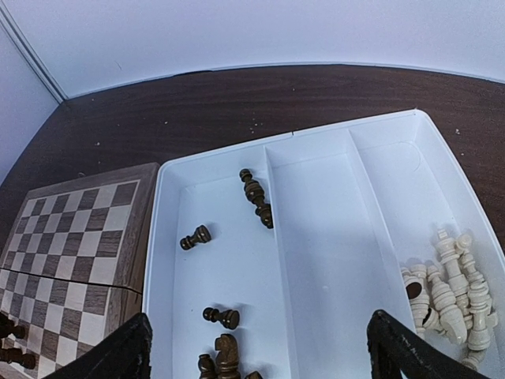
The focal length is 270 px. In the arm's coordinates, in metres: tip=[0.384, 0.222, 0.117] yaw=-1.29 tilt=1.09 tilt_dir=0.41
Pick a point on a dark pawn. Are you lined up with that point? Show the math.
Dark pawn: at (229, 317)
Going straight down, the gripper lands at: (293, 344)
Offset right in the image ~ -0.045 m
Offset up in the image ~ 0.022 m
Image right, in the arm's axes = (cos(yaw), sin(yaw)) = (cos(-1.29), sin(-1.29)) = (0.277, -0.961)
Image up, in the arm's axes = (-sin(yaw), cos(yaw)) = (0.961, 0.277)
Move = offset right * image right + offset up * image up = -0.045 * (0.277, -0.961) + 0.022 * (0.961, 0.277) = (0.009, 0.049) m
New position = tip + move = (0.384, 0.222) + (0.009, 0.049) = (0.393, 0.271) m
Length of the move = sqrt(0.009**2 + 0.049**2) = 0.050 m
Lined up (within 0.02 m)? 0.050 >= 0.02, so no
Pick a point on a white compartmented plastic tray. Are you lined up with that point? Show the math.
White compartmented plastic tray: at (361, 191)
Going straight down, the gripper lands at: (293, 344)
Offset right in the image ~ 0.072 m
Offset up in the image ~ 0.122 m
Image right, in the arm's axes = (cos(yaw), sin(yaw)) = (cos(-1.29), sin(-1.29)) = (0.277, -0.961)
Image up, in the arm's axes = (-sin(yaw), cos(yaw)) = (0.961, 0.277)
Move = offset right * image right + offset up * image up = 0.072 * (0.277, -0.961) + 0.122 * (0.961, 0.277) = (0.137, -0.035) m
New position = tip + move = (0.384, 0.222) + (0.137, -0.035) = (0.521, 0.187) m
Length of the move = sqrt(0.137**2 + (-0.035)**2) = 0.141 m
Lined up (within 0.02 m)? 0.141 >= 0.02, so no
